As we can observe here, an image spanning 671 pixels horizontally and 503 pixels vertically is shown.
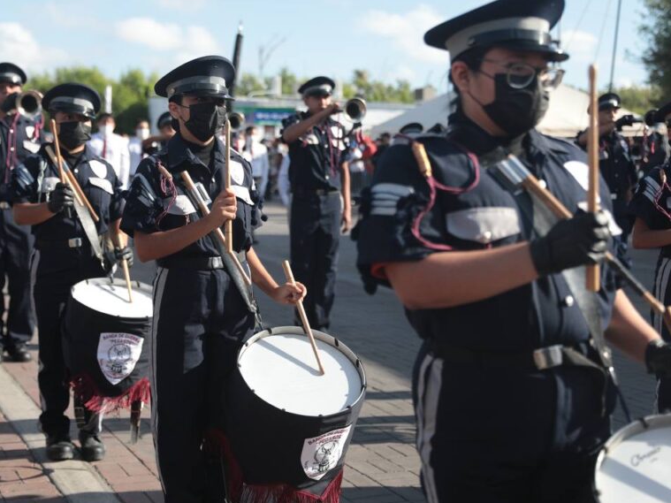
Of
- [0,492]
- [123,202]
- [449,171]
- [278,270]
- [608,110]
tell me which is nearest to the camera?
[449,171]

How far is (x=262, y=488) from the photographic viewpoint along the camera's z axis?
421cm

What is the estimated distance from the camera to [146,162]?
457 centimetres

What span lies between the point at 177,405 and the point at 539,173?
6.99 ft

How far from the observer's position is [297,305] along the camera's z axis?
438 centimetres

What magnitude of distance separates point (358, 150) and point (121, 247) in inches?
186

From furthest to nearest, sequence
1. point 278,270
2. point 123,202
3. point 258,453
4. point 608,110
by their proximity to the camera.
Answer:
point 278,270, point 608,110, point 123,202, point 258,453

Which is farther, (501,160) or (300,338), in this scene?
(300,338)

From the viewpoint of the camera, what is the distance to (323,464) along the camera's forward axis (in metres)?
4.14

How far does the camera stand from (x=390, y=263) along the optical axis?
284 cm

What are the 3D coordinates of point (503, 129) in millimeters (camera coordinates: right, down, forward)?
(458, -333, 2941)

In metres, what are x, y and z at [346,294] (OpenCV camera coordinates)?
(0.13, 0.53, 13.17)

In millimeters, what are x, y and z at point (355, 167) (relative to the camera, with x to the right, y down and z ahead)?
(492, -2037, 26063)

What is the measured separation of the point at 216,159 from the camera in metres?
4.67

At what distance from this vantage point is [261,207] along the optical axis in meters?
4.98

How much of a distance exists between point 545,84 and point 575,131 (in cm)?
2235

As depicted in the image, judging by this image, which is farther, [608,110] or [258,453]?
[608,110]

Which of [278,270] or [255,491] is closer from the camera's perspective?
[255,491]

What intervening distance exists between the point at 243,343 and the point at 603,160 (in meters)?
6.45

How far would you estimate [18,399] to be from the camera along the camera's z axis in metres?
7.56

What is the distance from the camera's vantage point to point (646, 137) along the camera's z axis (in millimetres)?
14849

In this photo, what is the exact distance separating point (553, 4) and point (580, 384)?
1033mm

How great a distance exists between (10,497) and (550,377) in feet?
11.9
